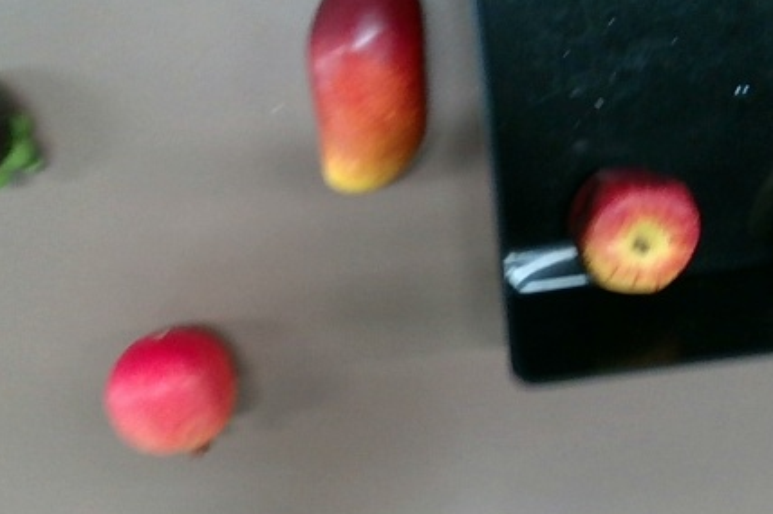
**The all-red fruit at x=170, y=392 doesn't move. Which direction in the frame, up or down, does the apple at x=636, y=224 have to travel to reach it?**
down

**Reply with right or left: which side of the apple is the all-red fruit at x=170, y=392 on in the image?**
left

**Is the measured width of the all-red fruit at x=170, y=392 above 16 cm? (Y/N)**
N

